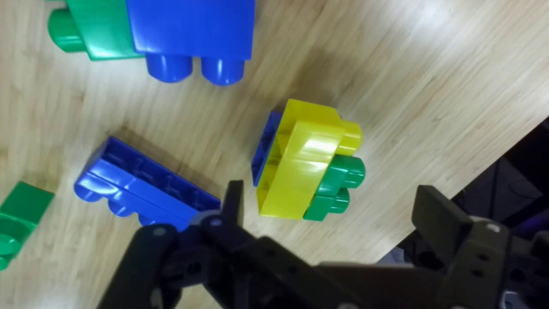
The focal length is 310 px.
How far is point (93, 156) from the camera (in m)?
0.26
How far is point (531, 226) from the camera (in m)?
0.39
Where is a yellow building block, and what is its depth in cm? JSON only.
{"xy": [315, 135], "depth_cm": 20.0}
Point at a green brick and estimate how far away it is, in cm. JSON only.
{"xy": [344, 177], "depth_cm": 23.0}
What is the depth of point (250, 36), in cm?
16.2
